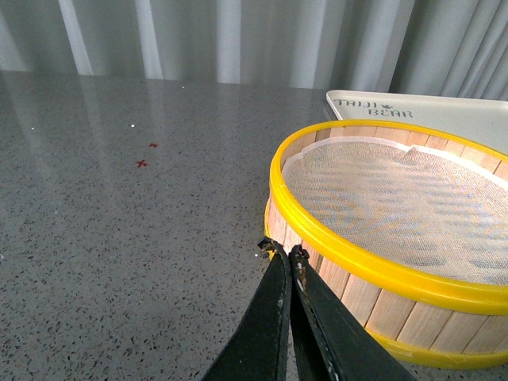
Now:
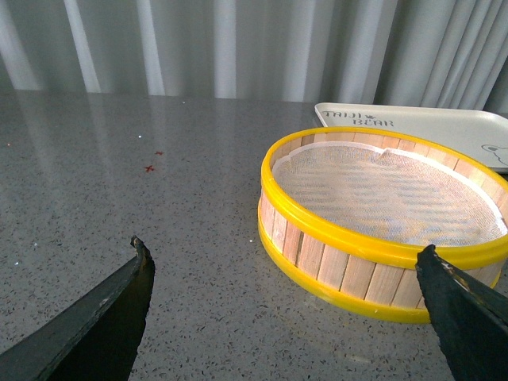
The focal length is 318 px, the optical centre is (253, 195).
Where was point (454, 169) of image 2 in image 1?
[494, 172]
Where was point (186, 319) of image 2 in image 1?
[177, 360]
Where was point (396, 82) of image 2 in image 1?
[415, 69]
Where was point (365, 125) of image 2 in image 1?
[382, 115]
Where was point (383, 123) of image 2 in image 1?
[402, 114]
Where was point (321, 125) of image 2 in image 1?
[334, 116]
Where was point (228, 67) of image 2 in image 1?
[232, 49]
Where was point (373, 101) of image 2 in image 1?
[389, 89]
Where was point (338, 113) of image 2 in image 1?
[352, 102]
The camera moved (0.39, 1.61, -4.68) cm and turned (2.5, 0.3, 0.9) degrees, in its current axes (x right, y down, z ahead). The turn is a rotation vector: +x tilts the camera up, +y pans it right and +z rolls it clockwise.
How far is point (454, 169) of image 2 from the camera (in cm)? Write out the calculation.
Same point in image 1: (494, 172)
Lens distortion: small
With the camera's turn undone = (494, 172) rotated by (-2.5, -0.3, -0.9) degrees = (491, 182)
Disparity in x = 491 - 454 = 37 px
Pixels from centre = 491 - 253 = 238 px
Depth = (focal length * move right - pixels from centre * move ahead) / disparity = (318 * 0.39 - 238 * (-4.68)) / 37 = (124.02 - (-1113.84)) / 37 = 1237.86 / 37 = 33.5 cm
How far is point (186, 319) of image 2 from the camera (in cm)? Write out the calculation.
Same point in image 1: (177, 360)
Lens distortion: small
With the camera's turn undone = (177, 360) rotated by (-2.5, -0.3, -0.9) degrees = (176, 379)
Disparity in y = 379 - 319 = 60 px
Pixels from centre = 379 - 195 = 184 px
Depth = (focal length * move down - pixels from centre * move ahead) / disparity = (318 * 1.61 - 184 * (-4.68)) / 60 = (511.98 - (-861.12)) / 60 = 1373.1 / 60 = 22.9 cm
